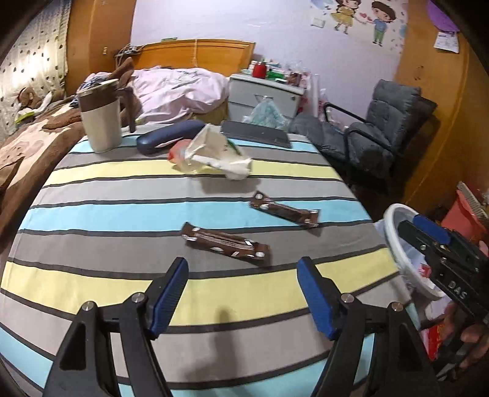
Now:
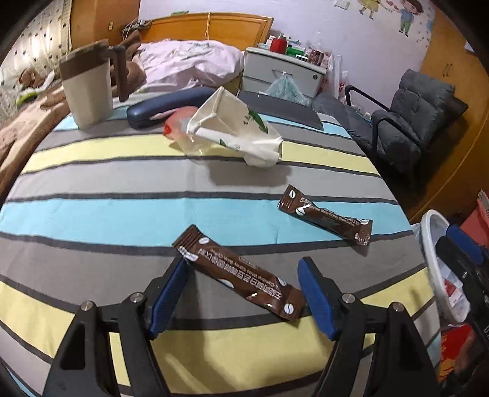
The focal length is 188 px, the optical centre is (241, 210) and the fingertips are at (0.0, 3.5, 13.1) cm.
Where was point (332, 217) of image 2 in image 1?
[288, 209]
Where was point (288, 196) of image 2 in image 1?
[255, 198]
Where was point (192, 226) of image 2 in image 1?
[187, 223]
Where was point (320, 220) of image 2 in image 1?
[280, 212]
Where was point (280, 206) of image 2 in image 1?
[250, 205]
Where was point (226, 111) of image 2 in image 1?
[212, 142]
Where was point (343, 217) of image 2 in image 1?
[297, 209]
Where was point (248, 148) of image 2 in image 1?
[227, 167]
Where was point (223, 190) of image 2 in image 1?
[211, 196]
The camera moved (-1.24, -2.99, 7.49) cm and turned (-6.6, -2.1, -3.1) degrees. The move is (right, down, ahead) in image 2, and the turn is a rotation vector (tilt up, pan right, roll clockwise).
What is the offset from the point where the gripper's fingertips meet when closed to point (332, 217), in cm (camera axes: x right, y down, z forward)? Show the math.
Match in image 1: (288, 209)
Lens distortion: too large to triangulate
Estimated depth: about 15.0 cm
Right of the camera: about 7.9 cm
Down from the camera: about 0.7 cm
Offset = (right, down, depth) - fingertips = (7.9, 0.7, 15.0) - (0.0, 3.5, 13.1) = (7.9, -2.8, 1.9) cm
Would the fingertips close on that exact spot? no
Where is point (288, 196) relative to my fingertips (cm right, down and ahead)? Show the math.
Match in image 1: (255, 198)
Lens distortion: small
Corrected for the turn = (255, 198) rotated by (6.6, 2.1, 3.1) degrees = (263, 177)
Shift in x = 263 - 288 = -25 px
Pixels from centre = 263 - 241 = 22 px
Depth = (focal length * move right - pixels from centre * move ahead) / shift = (188 * (-1.24) - 22 * 7.49) / (-25) = (-233.12 - 164.78) / (-25) = -397.9 / (-25) = 15.9 cm
Right of the camera = (x - centre x) * depth / focal length = (288 - 241) * 15.9 / 188 = 4.0 cm
Down from the camera = (y - centre y) * depth / focal length = (196 - 210) * 15.9 / 188 = -1.2 cm
Offset = (right, down, depth) - fingertips = (4.0, -1.2, 15.9) - (0.0, 3.5, 13.1) = (4.0, -4.7, 2.8) cm
Would the fingertips close on that exact spot? no
